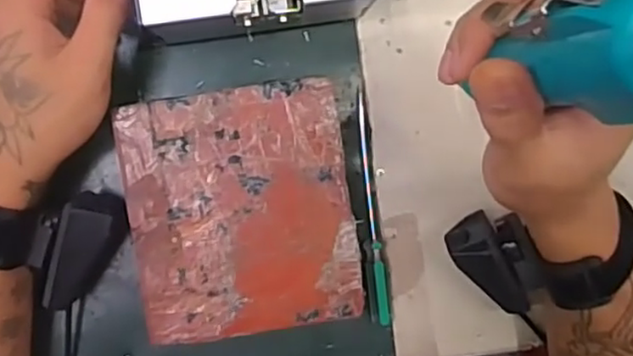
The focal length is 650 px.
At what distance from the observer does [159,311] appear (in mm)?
384

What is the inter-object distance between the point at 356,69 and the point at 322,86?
4.7cm

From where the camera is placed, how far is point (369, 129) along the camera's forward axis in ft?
1.374

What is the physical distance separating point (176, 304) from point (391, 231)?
14.5 centimetres

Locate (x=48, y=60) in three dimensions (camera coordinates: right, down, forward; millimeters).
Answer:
(-140, -61, 341)

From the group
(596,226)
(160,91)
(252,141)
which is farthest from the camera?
(160,91)

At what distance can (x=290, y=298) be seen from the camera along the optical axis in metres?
0.388

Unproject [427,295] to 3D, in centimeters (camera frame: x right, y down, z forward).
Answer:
(7.3, 7.8, 43.1)

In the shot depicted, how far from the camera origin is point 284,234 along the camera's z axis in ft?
1.265

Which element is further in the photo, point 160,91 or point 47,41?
point 160,91

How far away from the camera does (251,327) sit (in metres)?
0.386

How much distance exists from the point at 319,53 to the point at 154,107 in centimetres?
11.1

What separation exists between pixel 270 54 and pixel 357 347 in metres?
0.198

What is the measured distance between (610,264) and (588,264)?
0.045ft

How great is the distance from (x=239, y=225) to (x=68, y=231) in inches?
3.87

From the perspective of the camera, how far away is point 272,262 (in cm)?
38.6

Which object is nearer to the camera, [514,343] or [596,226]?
[596,226]

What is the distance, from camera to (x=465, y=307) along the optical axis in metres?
0.434

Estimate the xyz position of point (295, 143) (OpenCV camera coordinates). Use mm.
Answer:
(-12, -20, 379)

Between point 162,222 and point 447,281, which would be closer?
point 162,222

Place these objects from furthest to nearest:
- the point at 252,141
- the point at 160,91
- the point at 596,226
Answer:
1. the point at 160,91
2. the point at 252,141
3. the point at 596,226

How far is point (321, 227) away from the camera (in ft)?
1.264

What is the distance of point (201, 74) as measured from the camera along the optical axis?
42.0 centimetres
